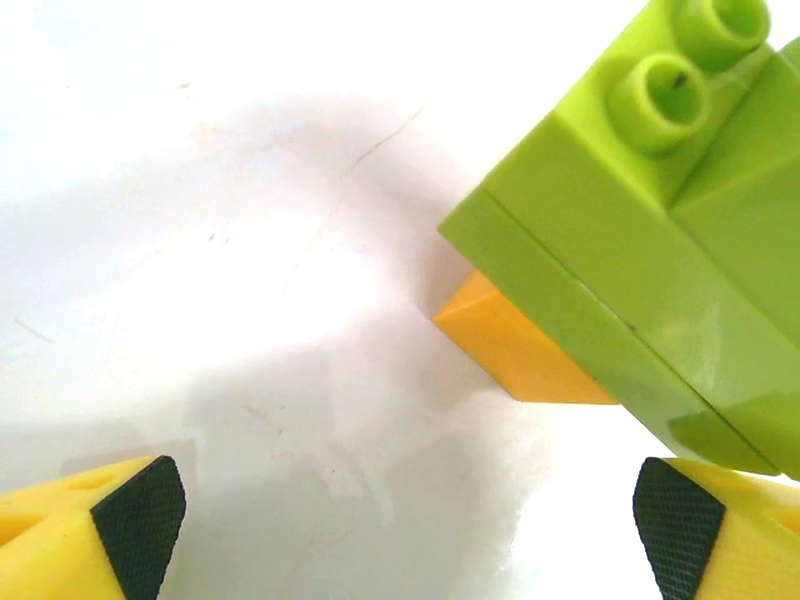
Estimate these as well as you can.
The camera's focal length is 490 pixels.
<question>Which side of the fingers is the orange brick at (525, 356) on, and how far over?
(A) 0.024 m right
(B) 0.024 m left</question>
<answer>A</answer>
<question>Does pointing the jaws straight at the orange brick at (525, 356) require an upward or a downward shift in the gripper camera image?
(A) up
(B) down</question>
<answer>A</answer>
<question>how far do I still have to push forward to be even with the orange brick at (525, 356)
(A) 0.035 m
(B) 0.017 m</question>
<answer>B</answer>
